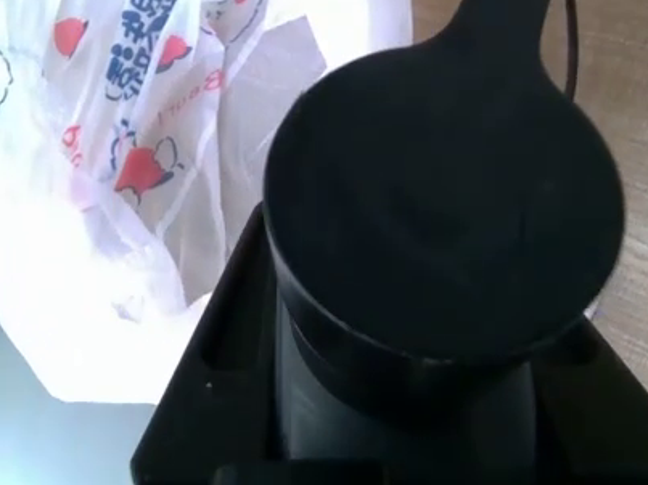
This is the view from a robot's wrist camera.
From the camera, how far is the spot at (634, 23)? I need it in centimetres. Roughly 27.4 cm from the viewpoint.
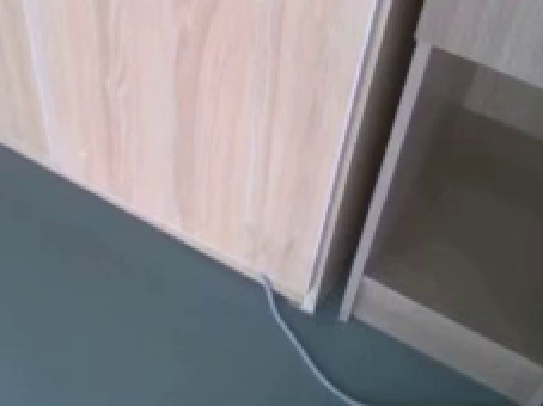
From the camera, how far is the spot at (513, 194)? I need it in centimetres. Roughly 116.7 cm from the viewpoint.
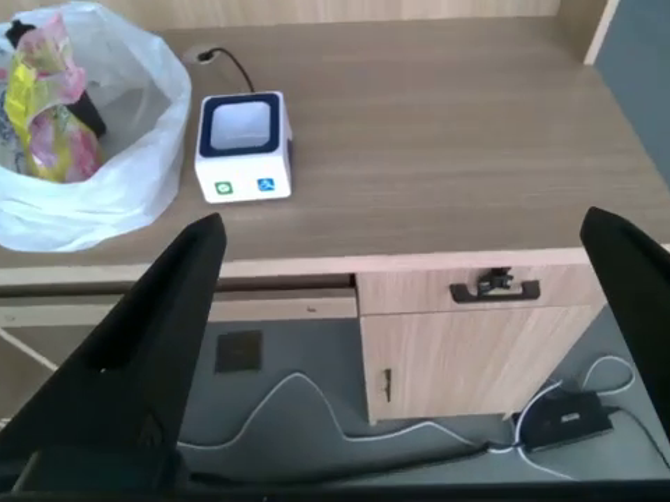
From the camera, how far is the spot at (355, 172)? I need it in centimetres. Roughly 53.5 cm from the viewpoint.
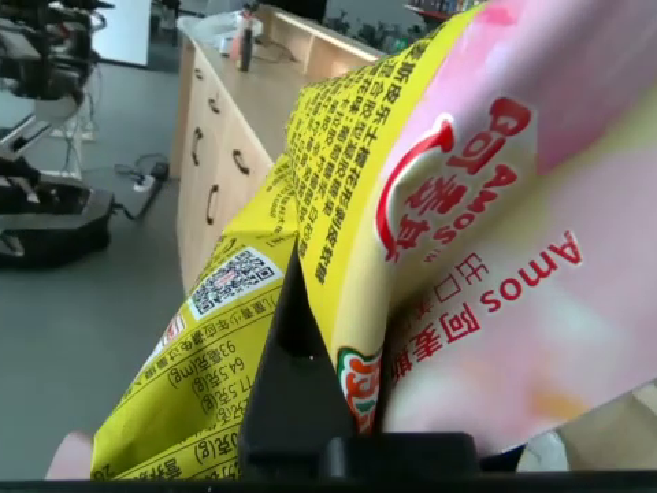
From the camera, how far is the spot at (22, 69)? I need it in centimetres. Roughly 133.2 cm from the viewpoint.
